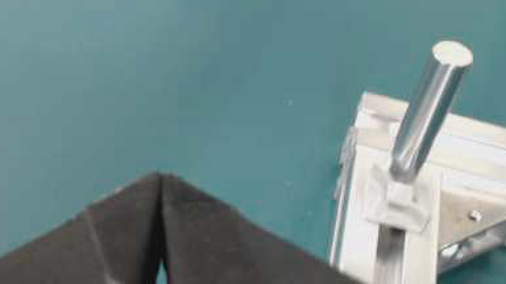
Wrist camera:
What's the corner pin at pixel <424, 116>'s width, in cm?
My estimate is 1.2 cm.
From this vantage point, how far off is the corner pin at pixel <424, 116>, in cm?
About 25.9 cm from the camera.
